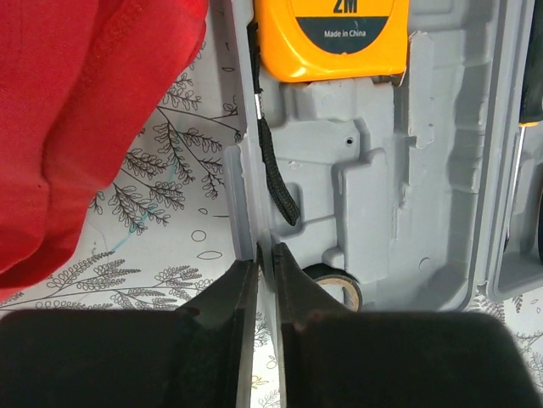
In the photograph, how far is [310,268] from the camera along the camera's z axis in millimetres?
158

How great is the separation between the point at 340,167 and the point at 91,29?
102 mm

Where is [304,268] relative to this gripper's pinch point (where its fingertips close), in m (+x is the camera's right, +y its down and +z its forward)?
(0.018, 0.010, 0.008)

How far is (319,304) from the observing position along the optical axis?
8.1 cm

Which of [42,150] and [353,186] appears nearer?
[42,150]

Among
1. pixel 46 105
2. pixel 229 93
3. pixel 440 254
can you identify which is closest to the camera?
pixel 46 105

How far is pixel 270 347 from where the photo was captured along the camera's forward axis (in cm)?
18.1

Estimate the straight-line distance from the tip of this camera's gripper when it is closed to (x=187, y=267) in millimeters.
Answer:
37

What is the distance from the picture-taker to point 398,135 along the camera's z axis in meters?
0.150

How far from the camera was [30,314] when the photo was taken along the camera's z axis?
0.112 feet

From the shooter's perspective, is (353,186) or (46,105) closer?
(46,105)

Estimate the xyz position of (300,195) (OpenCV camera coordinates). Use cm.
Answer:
(1.2, -0.6, 14.6)

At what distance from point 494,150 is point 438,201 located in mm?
36

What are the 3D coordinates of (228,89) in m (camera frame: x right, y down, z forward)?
(-0.018, -0.048, 0.134)

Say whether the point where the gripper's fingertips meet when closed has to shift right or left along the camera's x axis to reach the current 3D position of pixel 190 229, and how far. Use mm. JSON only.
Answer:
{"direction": "left", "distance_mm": 33}

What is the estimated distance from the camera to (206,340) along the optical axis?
1.62 inches

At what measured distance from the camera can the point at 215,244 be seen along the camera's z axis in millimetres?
152

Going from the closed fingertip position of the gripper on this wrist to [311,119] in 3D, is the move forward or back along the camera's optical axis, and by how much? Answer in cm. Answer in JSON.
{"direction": "back", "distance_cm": 2.2}

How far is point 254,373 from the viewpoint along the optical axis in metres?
0.182

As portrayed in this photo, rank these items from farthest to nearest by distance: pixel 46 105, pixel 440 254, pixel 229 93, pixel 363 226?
pixel 440 254 → pixel 363 226 → pixel 229 93 → pixel 46 105

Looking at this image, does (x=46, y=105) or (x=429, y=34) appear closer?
(x=46, y=105)

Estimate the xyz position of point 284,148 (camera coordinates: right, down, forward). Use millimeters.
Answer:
(5, -25, 137)

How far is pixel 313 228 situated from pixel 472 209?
9.0 centimetres

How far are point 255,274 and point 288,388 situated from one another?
0.154 feet

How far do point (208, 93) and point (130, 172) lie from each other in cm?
4.5

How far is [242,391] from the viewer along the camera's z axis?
0.070 meters

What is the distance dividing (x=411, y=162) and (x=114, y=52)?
0.424ft
